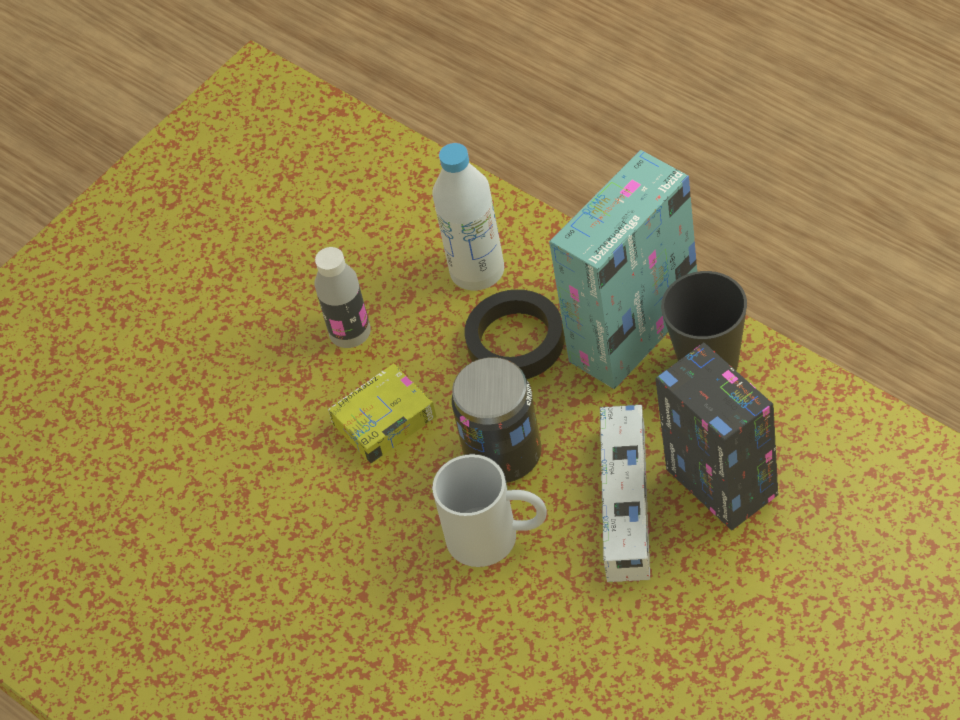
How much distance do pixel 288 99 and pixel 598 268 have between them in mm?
625

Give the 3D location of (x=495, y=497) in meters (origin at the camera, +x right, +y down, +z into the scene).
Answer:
(0.016, 0.140, 2.489)

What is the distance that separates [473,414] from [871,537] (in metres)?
0.42

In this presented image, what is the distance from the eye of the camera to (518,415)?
245.4cm

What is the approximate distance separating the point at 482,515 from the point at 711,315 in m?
0.36

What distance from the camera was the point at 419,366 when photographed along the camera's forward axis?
8.650ft

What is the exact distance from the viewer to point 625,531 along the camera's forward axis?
95.67 inches

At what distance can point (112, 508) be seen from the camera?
2.58m

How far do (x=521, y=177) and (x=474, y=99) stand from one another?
0.18m

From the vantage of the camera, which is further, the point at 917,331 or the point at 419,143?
the point at 917,331

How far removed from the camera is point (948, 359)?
11.187ft

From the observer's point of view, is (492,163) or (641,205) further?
(492,163)

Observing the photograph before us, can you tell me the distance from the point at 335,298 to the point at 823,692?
665 millimetres

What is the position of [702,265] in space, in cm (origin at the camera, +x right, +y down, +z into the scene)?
(32.4, -13.8, 356.4)

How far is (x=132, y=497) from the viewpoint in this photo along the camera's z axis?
2.58 metres

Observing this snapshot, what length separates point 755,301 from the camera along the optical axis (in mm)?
3512

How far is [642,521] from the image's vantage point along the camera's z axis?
2.44 meters

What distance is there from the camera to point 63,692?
245.1 centimetres

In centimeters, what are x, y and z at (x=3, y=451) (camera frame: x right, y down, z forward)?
(-51.5, 9.9, 264.0)

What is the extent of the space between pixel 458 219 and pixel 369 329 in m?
0.17

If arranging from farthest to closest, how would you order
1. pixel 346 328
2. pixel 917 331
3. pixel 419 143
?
pixel 917 331
pixel 419 143
pixel 346 328

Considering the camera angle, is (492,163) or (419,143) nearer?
(419,143)

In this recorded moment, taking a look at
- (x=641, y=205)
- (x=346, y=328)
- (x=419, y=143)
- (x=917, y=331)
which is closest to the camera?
(x=641, y=205)
